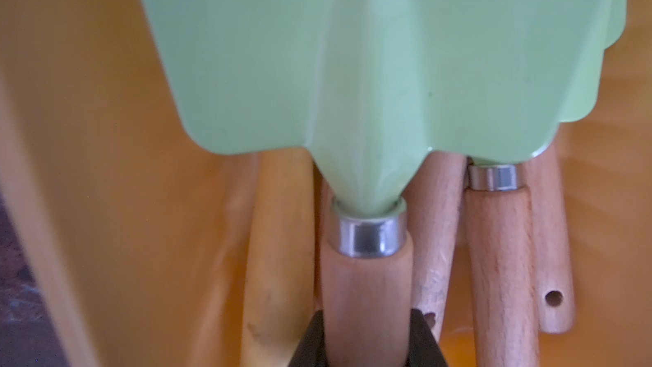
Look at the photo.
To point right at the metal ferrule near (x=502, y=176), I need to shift 4.6cm right and 4.2cm up.
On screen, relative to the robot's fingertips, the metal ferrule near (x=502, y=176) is higher.
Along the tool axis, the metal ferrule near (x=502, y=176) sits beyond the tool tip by 2.2cm.
